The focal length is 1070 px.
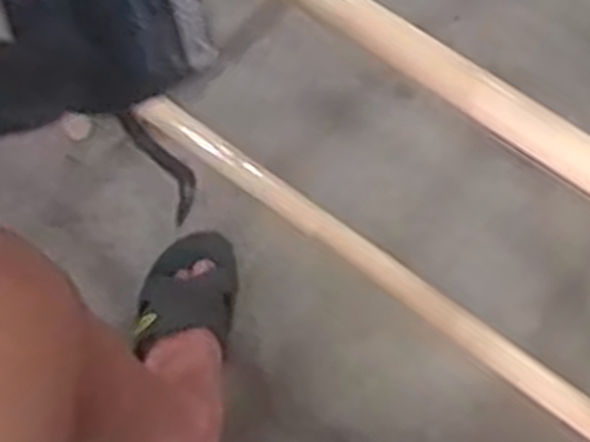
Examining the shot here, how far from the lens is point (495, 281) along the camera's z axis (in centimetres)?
120.0

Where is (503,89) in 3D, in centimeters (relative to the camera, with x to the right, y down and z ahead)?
(11.9, -7.5, 60.2)

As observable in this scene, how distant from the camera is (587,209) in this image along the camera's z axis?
45.69 inches

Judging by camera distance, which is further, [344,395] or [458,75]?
[344,395]

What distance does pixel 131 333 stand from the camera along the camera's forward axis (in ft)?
3.613

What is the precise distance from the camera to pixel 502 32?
128.4cm

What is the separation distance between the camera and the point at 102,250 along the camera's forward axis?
4.019 feet

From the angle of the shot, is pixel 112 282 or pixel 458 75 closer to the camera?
pixel 458 75

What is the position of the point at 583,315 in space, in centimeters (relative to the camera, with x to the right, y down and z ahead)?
(31.4, 10.4, 114.6)

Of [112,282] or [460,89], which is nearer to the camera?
[460,89]

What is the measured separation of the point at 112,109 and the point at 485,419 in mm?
644

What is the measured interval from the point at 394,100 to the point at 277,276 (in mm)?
258

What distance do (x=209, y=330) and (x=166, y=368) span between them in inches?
2.17

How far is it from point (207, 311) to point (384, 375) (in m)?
0.199

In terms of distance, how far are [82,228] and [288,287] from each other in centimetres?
23.8

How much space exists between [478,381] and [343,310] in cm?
16.6

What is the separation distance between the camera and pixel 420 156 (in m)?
1.252

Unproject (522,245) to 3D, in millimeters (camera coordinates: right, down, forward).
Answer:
(257, 28, 1193)

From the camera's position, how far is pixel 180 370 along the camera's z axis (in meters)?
1.087

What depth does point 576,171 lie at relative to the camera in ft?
1.973

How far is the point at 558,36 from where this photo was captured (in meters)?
1.292
